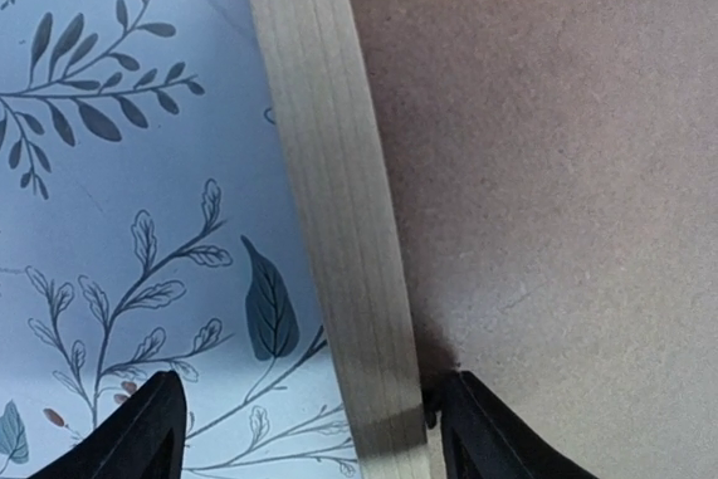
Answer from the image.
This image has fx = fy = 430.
axial distance tip to the backing board located at (542, 198) (inches) ... 0.7
TCP aim correction toward the backing board located at (542, 198) (inches) ... 2.1 right, 1.8 up
